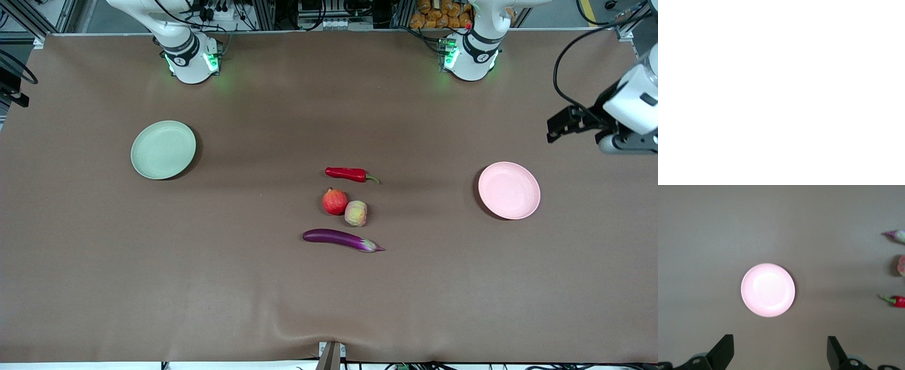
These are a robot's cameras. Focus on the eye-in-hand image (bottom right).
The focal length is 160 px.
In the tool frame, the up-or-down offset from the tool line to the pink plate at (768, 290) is 0.5 cm up.
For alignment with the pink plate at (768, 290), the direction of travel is left.
